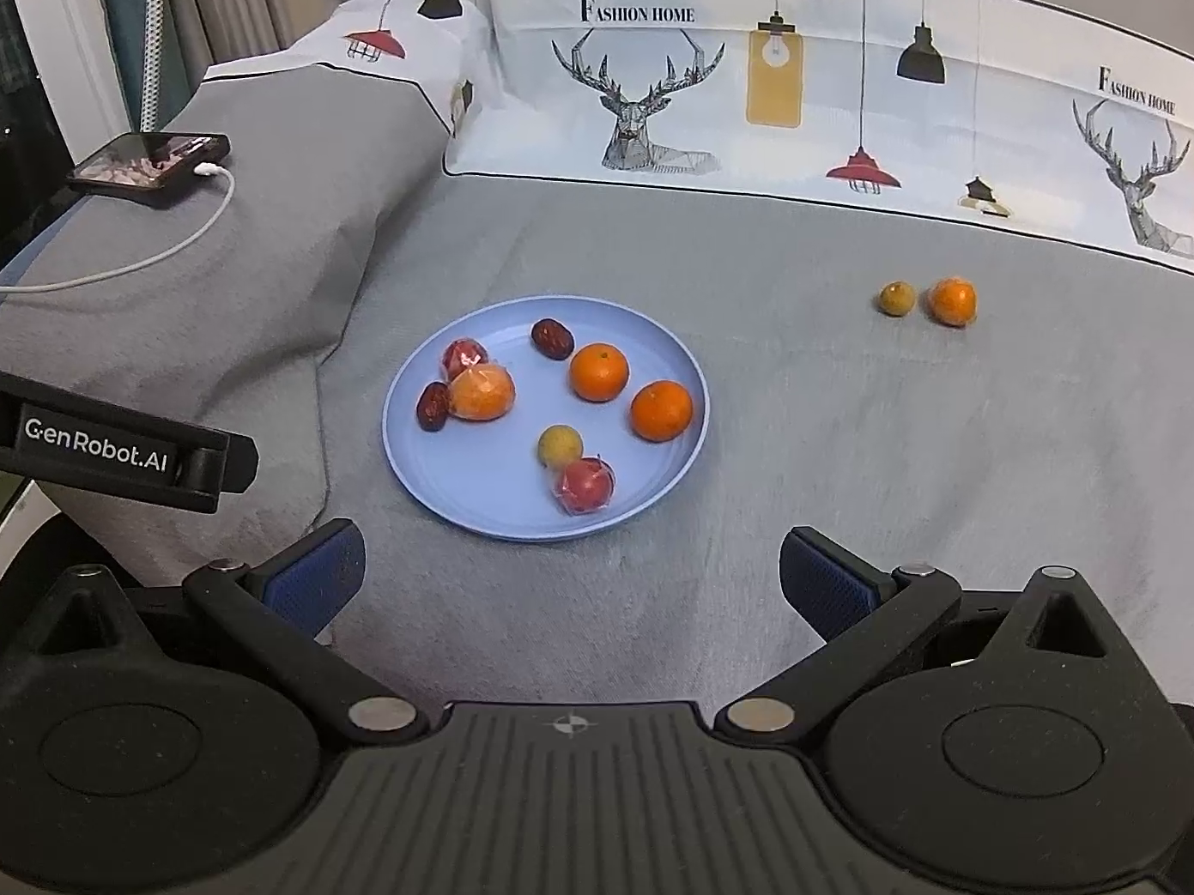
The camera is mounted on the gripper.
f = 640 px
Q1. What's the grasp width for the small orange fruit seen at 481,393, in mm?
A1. ~40 mm.

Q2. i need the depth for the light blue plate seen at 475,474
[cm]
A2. ~37.4 cm.

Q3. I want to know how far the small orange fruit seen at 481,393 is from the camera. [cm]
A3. ~38.8 cm.

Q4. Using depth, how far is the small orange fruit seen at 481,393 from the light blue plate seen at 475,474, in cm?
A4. ~5.0 cm.

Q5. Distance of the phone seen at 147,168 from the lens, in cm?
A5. ~36.9 cm.

